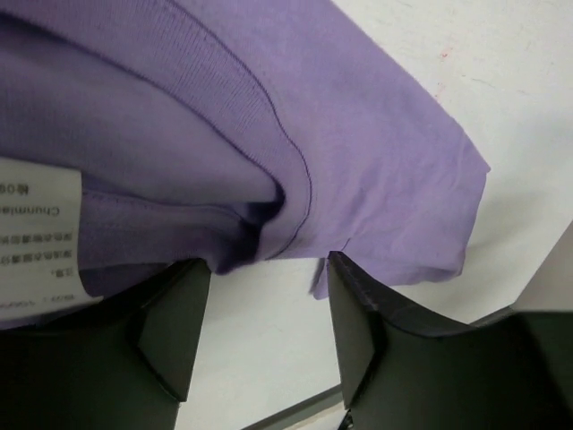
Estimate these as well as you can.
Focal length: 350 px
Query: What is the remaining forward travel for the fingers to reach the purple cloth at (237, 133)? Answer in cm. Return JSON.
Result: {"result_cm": 1.7}
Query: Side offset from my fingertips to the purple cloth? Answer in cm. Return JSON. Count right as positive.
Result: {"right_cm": -0.9}
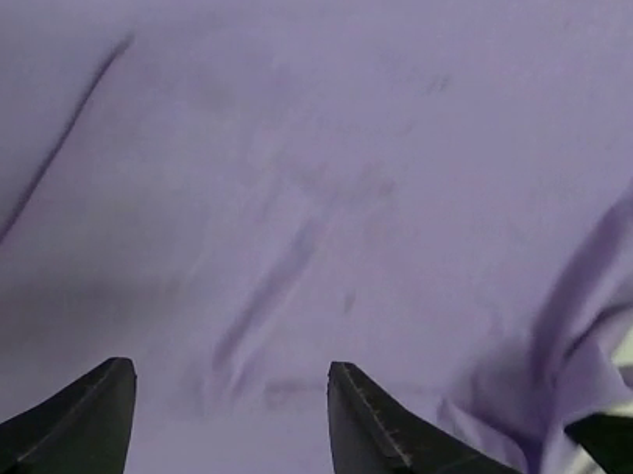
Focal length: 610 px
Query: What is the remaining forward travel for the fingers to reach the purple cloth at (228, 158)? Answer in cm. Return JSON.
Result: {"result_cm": 9.3}
